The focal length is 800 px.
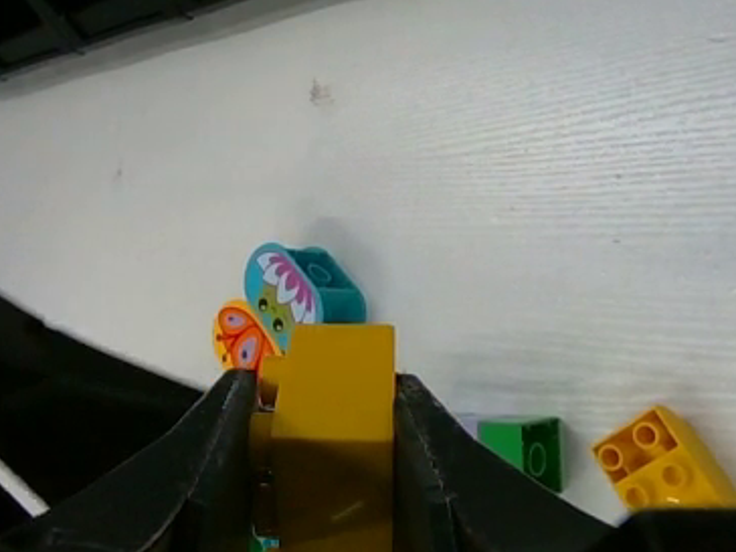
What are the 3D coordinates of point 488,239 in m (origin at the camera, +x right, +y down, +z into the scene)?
(0.052, -0.016, 0.354)

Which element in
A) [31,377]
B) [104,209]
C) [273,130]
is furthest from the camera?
[104,209]

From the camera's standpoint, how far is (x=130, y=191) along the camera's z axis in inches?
21.12

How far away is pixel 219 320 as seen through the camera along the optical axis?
420 millimetres

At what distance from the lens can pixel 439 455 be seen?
0.327 feet

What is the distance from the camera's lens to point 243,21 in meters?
0.47

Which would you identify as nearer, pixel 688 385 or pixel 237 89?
pixel 688 385

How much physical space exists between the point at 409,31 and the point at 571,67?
9.0 centimetres

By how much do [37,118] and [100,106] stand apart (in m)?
0.10

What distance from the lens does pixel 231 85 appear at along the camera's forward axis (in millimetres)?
471

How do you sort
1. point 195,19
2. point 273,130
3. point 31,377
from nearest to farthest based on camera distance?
1. point 31,377
2. point 273,130
3. point 195,19

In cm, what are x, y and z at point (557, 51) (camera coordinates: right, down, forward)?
(7.8, -9.4, 33.7)

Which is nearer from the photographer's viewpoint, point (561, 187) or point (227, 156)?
point (561, 187)

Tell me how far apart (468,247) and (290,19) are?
0.580 feet

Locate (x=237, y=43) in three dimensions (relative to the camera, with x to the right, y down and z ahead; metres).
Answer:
(-0.078, -0.139, 0.470)

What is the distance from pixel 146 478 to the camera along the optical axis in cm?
9.1

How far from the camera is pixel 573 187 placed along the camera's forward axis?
1.080ft

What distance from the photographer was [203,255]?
0.48 meters

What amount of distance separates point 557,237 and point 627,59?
75 mm

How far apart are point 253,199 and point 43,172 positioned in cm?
25.3

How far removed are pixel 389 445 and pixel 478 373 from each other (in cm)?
23.7

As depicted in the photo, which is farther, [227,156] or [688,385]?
[227,156]

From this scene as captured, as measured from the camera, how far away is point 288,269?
1.274 ft
